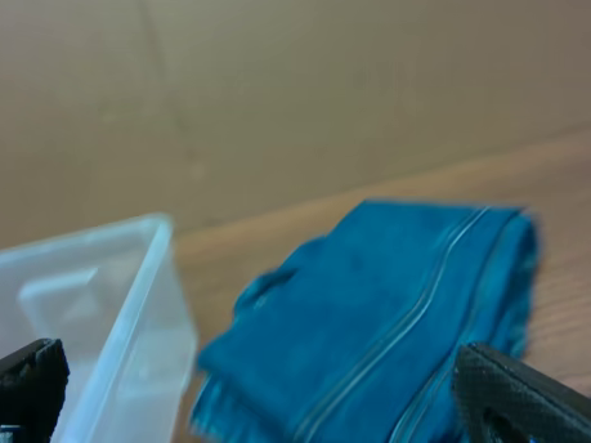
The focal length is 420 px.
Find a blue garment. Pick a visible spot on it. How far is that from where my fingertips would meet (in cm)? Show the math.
Where the fingertips would meet: pixel (258, 363), depth ≈ 9.5 cm
Blue garment: pixel (327, 366), depth ≈ 28.4 cm
Ahead = object depth − fingertip depth = 28.4 − 9.5 = 18.9 cm
Right of the fingertips ≈ 4.7 cm
Down from the fingertips ≈ 7.2 cm
Total distance = √(ahead² + right² + down²) = √(18.9² + 4.7² + 7.2²) = 20.8 cm
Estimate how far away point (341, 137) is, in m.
0.616
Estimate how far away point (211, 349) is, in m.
0.316
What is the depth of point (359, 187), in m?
0.636
